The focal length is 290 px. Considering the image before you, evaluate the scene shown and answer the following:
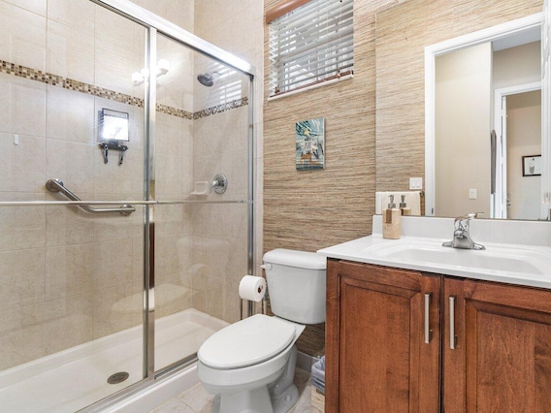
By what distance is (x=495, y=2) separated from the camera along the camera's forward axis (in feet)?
4.00

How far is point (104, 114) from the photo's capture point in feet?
5.92

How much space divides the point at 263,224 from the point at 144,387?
1148mm

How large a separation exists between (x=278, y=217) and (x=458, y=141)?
112 centimetres

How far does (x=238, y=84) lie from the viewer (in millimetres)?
2103

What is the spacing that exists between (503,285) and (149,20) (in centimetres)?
197

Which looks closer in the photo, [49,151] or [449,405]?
[449,405]

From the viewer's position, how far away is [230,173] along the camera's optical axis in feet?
6.90

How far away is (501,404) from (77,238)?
2.13 metres

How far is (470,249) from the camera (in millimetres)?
1163

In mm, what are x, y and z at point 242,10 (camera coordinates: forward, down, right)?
(2212, -1480, -250)

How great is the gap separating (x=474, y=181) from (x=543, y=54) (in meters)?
0.55

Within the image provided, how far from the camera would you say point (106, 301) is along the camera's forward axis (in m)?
1.90

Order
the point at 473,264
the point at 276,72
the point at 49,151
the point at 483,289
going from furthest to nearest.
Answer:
the point at 276,72 → the point at 49,151 → the point at 473,264 → the point at 483,289

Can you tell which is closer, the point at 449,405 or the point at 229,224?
the point at 449,405

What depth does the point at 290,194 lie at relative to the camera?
1.92 m

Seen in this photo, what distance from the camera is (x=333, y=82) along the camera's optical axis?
170cm

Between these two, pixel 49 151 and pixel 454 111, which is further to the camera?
pixel 49 151

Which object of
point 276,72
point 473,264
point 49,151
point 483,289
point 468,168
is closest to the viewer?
point 483,289

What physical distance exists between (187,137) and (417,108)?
144 centimetres

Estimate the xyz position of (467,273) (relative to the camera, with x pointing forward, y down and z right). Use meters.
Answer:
(0.81, 0.19, 0.54)

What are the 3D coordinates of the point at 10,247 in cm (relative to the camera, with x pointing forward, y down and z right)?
(163, 22, -144)

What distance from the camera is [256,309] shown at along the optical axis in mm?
2156
